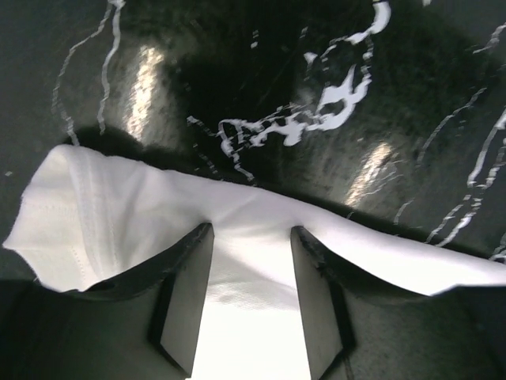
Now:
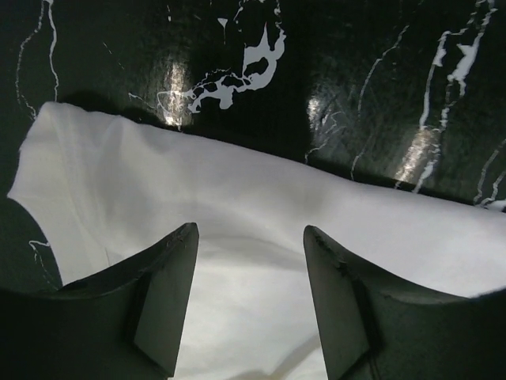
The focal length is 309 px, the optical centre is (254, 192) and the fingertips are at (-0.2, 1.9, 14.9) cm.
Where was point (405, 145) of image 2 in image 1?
[450, 197]
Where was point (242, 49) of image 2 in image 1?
[322, 88]
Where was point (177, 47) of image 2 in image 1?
[255, 76]
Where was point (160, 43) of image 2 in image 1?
[238, 69]
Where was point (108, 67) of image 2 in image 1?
[173, 85]
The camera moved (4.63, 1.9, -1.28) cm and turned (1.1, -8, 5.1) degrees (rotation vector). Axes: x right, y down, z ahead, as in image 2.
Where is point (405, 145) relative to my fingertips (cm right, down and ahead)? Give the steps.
Match in image 1: (450, 197)
Lens distortion: small
Corrected for the turn = (450, 197) rotated by (-1.1, 8, -5.1) degrees = (517, 182)
Parallax in x = 517 - 405 = 112 px
Pixels from centre = 517 - 254 = 263 px
Depth = (focal length * move right - pixels from centre * move ahead) / parallax = (309 * 4.63 - 263 * (-1.28)) / 112 = (1430.67 - (-336.64)) / 112 = 1767.31 / 112 = 15.8 cm
Right of the camera = (x - centre x) * depth / focal length = (405 - 254) * 15.8 / 309 = 7.7 cm
Down from the camera = (y - centre y) * depth / focal length = (145 - 192) * 15.8 / 309 = -2.4 cm
From the fingertips = (right, down, depth) - fingertips = (7.7, -2.4, 15.8) - (-0.2, 1.9, 14.9) = (7.9, -4.3, 0.9) cm
Is that point where the fingertips would close? no
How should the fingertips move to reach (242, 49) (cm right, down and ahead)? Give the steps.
Match in image 1: (322, 88)
Lens distortion: small
Corrected for the turn = (322, 88) rotated by (-1.1, 8, -5.1) degrees = (359, 83)
Parallax in x = 359 - 242 = 117 px
Pixels from centre = 359 - 254 = 105 px
Depth = (focal length * move right - pixels from centre * move ahead) / parallax = (309 * 4.63 - 105 * (-1.28)) / 117 = (1430.67 - (-134.4)) / 117 = 1565.07 / 117 = 13.4 cm
Right of the camera = (x - centre x) * depth / focal length = (242 - 254) * 13.4 / 309 = -0.5 cm
Down from the camera = (y - centre y) * depth / focal length = (49 - 192) * 13.4 / 309 = -6.2 cm
From the fingertips = (right, down, depth) - fingertips = (-0.5, -6.2, 13.4) - (-0.2, 1.9, 14.9) = (-0.3, -8.1, -1.5) cm
Is that point where the fingertips would close? no
